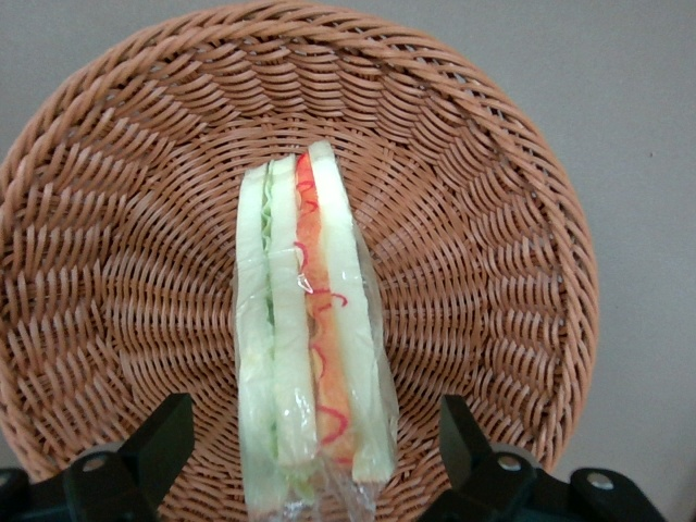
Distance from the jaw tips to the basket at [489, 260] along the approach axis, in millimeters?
72 millimeters
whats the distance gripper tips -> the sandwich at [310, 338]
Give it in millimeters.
35 millimeters
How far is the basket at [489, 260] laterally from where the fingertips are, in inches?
3.4 inches right
